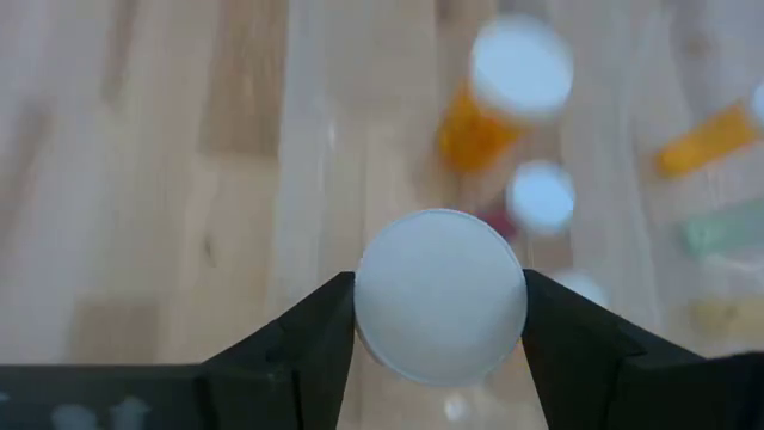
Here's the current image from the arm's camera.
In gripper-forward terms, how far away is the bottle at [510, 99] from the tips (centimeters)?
That'd be 7.3 centimeters.
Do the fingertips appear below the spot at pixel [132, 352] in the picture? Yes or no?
No.
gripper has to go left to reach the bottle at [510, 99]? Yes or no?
No.
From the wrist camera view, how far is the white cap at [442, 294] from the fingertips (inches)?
That's about 0.5 inches.
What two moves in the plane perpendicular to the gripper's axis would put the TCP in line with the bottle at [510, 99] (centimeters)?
The gripper should go 4.2 centimeters right and 4.5 centimeters up.
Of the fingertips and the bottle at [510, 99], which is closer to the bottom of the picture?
The fingertips are closer to the bottom edge than the bottle at [510, 99].
